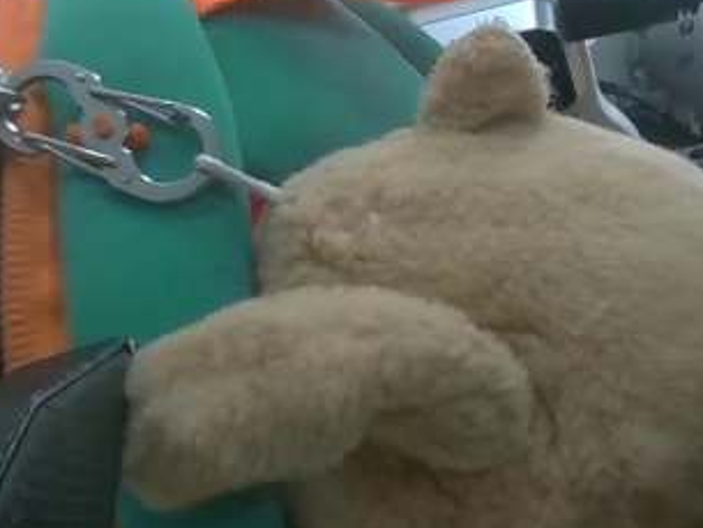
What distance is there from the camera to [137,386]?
0.091 metres

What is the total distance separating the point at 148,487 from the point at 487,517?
1.44 inches

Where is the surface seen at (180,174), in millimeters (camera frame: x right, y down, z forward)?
(-23, -12, 121)

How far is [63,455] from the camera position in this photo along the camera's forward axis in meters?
0.075

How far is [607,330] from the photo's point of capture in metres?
0.100

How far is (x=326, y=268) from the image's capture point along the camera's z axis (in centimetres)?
11.0

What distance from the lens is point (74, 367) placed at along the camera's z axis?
3.19 inches

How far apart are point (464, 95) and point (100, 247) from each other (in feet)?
0.167

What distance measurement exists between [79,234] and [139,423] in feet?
0.119

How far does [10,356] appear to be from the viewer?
112 millimetres

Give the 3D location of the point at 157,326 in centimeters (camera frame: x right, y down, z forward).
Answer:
(-2.4, 0.8, 11.2)

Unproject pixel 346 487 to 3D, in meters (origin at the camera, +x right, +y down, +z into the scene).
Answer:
(-0.001, 0.026, 0.103)

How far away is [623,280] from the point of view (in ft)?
0.335

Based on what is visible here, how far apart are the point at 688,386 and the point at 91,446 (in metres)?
0.060

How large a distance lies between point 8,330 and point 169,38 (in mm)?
48

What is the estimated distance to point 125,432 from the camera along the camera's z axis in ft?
0.291

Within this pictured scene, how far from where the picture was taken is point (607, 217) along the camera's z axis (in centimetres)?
10.7

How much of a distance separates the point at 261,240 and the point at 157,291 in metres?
0.015
